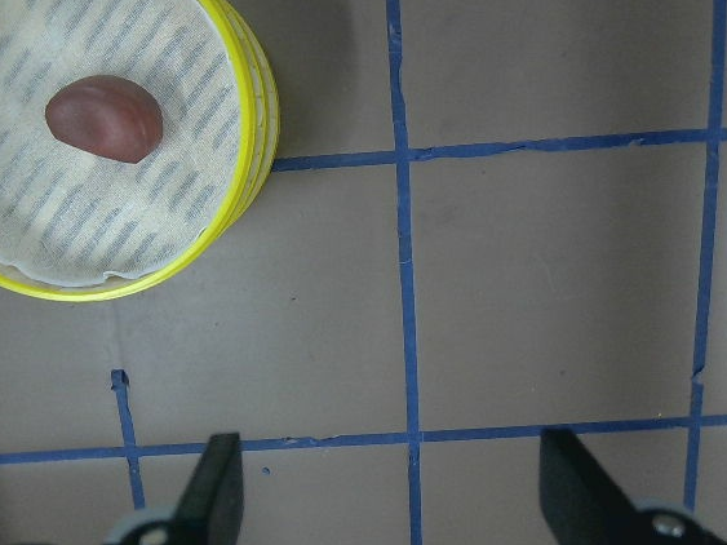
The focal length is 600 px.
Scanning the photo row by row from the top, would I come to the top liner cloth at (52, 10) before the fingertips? Yes.
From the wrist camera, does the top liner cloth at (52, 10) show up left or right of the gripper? Hmm, left.
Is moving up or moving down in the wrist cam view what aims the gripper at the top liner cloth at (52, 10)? Camera frame says up.
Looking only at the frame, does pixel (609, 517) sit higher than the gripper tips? No.
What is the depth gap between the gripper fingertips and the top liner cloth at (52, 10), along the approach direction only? Looks like 0.216 m.
